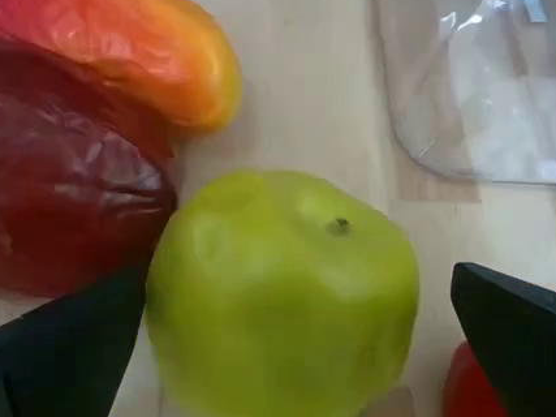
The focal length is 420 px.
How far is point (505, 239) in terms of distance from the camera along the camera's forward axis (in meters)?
0.184

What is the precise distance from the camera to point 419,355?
0.160m

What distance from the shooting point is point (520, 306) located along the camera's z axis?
0.276 feet

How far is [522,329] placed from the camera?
8.4 cm

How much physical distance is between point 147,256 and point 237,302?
0.040 meters

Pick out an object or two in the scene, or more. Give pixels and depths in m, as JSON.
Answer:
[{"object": "dark red fruit", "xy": [1, 172], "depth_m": 0.099}, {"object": "green apple", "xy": [283, 295], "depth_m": 0.091}]

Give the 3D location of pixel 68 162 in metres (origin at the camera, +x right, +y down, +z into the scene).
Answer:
(-0.052, -0.012, 0.104)

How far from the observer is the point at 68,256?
10.8 centimetres

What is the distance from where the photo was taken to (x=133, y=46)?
0.141m

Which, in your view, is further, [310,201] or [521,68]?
[521,68]

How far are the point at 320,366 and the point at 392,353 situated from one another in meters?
0.021

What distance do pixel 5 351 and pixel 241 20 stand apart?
19.5cm

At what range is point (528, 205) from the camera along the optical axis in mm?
192

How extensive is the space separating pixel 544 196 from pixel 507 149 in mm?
27

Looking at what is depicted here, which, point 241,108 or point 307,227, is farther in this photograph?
point 241,108

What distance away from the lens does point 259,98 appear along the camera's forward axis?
19.7cm

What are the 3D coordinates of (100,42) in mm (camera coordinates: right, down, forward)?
(-60, -56, 139)
